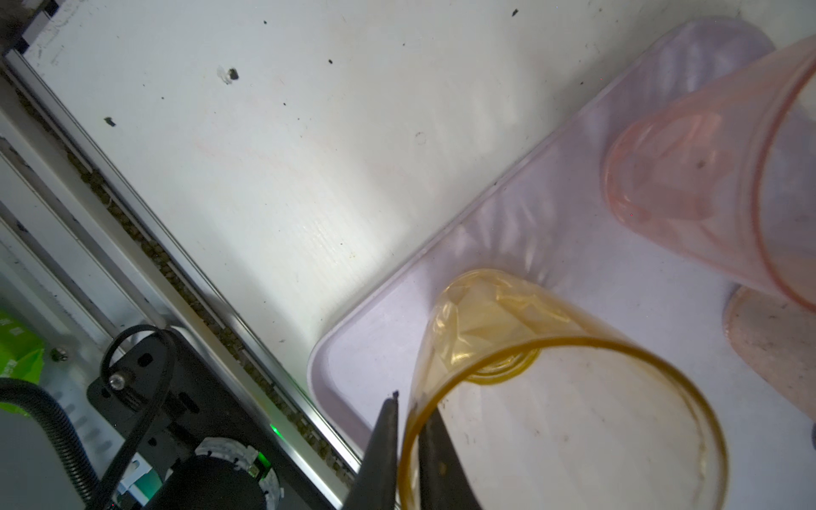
**Could you tell me the side and height adjustment to line the gripper up with the tray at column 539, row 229? Report lengths in centimetres.**
7.1 to the right; 2.9 up

**How far must you still advance to be level with the tray? Report lengths in centimetres. Just the number.**
7.6

